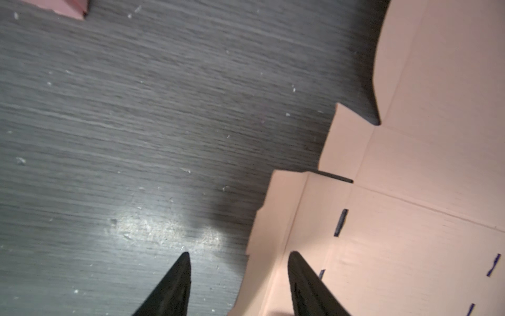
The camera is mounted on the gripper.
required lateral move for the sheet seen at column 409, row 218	Right.
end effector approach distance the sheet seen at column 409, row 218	34 millimeters.
